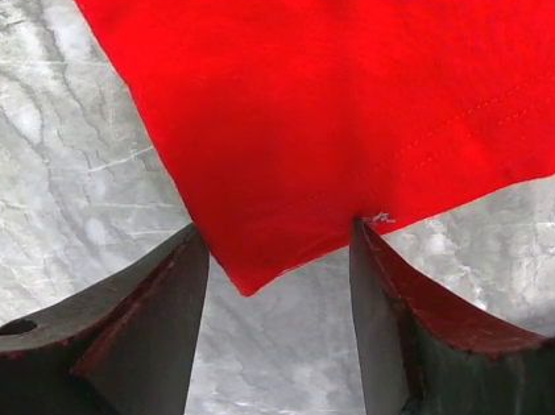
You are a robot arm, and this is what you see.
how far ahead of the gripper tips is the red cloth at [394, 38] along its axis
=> 2.1 cm
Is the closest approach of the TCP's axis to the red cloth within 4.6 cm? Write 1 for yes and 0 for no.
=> 0
